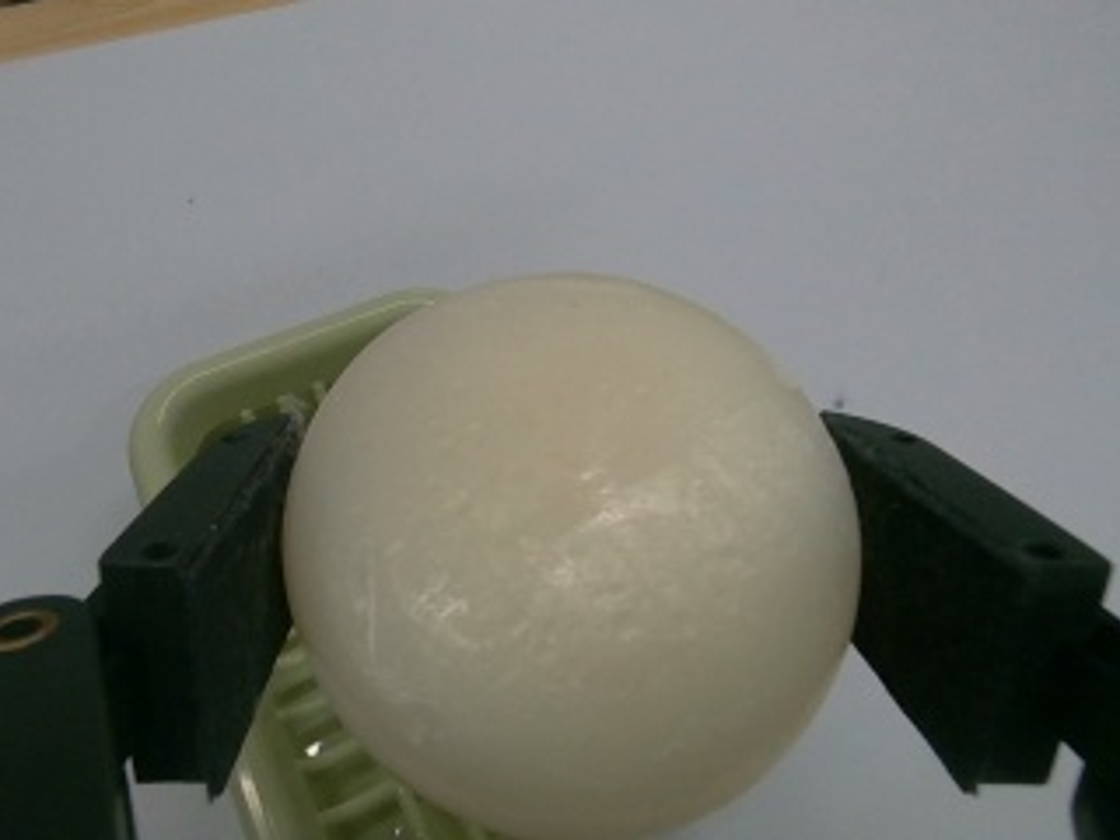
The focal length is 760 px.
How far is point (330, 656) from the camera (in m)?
0.073
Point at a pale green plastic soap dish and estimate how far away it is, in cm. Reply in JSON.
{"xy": [313, 789], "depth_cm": 13.7}
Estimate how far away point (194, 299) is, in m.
0.214
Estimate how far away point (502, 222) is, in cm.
23.5
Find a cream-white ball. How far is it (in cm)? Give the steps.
Location: (572, 516)
Edge pixels: (366, 350), (774, 759)
Size in the image = √((774 - 366)² + (759 - 350)²) = 578 px
Actual size ≈ 6.0 cm
Distance = focal length × actual size / size in the image = 760 × 6.0 / 578 = 7.9 cm
